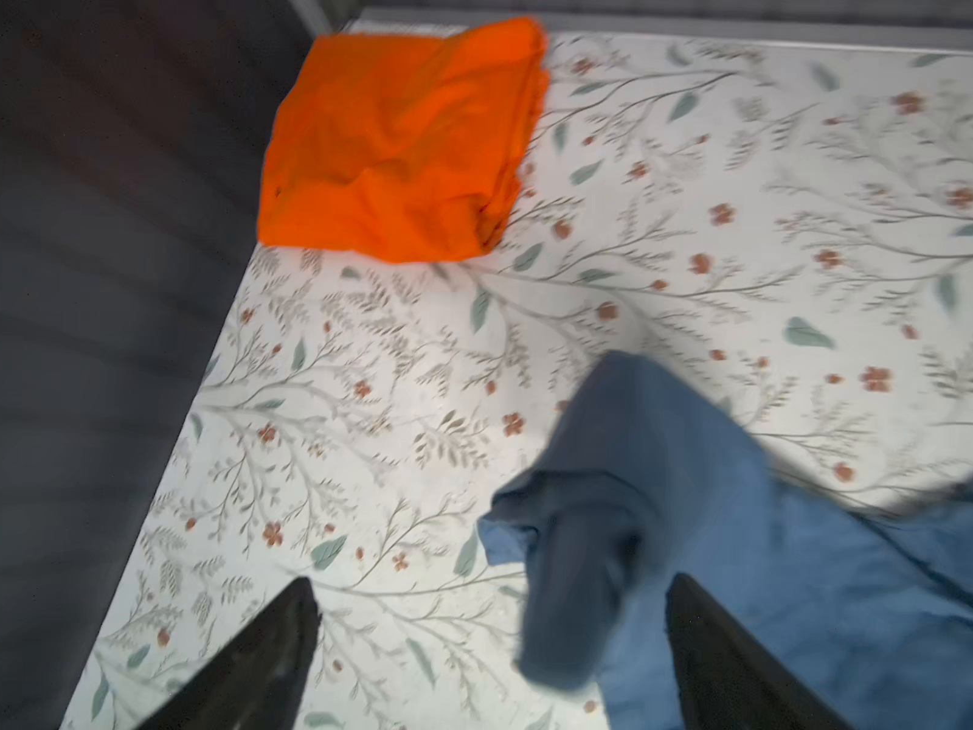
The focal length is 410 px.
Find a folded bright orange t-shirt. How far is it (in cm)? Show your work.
Position in the image: (399, 145)
Edge pixels: (387, 263), (418, 36)
Size in the image = √((418 − 387)² + (263 − 36)²) = 229 px
True size ≈ 20.4 cm
Depth = focal length × true size / size in the image = 410 × 20.4 / 229 = 36.5 cm
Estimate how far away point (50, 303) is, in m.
0.298
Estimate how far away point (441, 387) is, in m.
0.321
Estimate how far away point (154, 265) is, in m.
0.357
